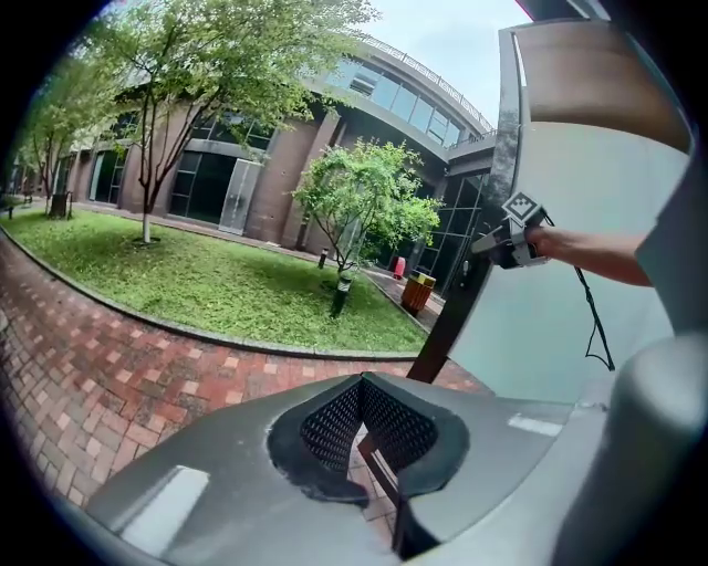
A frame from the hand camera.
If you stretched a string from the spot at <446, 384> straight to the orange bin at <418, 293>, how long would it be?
Roughly 183.2 cm.
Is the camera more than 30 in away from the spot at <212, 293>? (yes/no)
yes
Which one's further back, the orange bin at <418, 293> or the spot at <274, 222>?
It would be the spot at <274, 222>.
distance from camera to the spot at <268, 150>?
About 445.2 cm.
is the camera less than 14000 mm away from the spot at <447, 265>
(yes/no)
yes
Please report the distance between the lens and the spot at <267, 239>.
It's 552.0 cm away.
